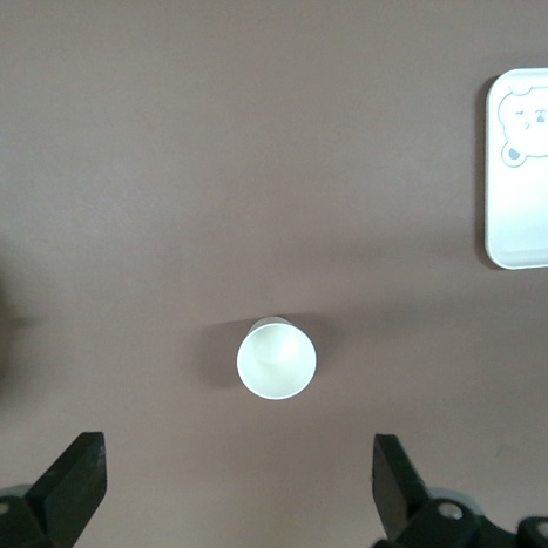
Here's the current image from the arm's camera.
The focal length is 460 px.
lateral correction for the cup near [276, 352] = right
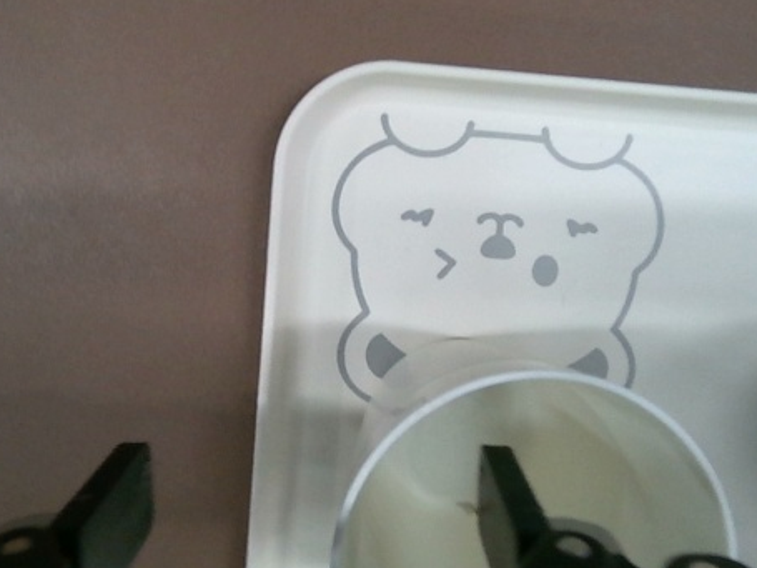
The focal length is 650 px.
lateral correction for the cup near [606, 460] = right
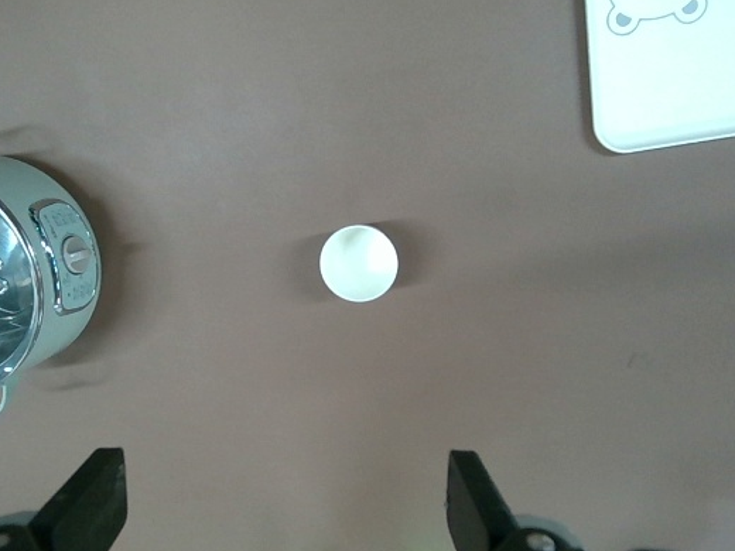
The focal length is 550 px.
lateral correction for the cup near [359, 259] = right
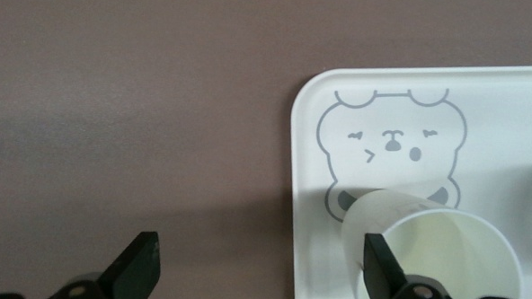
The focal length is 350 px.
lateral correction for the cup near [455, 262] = right
